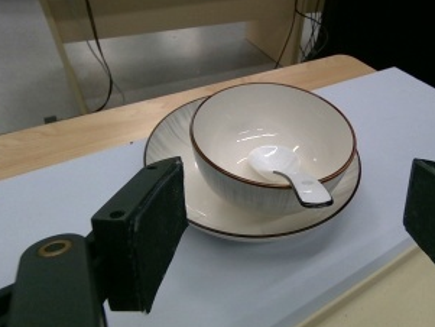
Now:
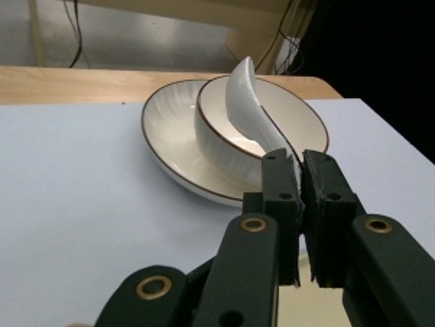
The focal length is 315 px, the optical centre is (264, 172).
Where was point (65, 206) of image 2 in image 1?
hidden
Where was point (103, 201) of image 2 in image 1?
hidden
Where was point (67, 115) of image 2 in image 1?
[76, 170]
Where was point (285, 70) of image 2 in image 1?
[311, 48]
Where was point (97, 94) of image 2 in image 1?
[108, 137]
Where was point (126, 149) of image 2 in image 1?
hidden
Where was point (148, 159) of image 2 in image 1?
hidden
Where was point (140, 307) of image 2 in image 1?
on the gripper
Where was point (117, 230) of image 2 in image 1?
hidden
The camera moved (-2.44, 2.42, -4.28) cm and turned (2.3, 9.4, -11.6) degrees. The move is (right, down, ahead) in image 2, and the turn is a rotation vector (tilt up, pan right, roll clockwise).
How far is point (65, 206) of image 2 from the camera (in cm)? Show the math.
In image 1: hidden, so can't triangulate
Estimated depth ≈ 22.5 cm
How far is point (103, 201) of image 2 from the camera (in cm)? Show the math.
In image 1: hidden, so can't triangulate
Estimated depth ≈ 23.8 cm
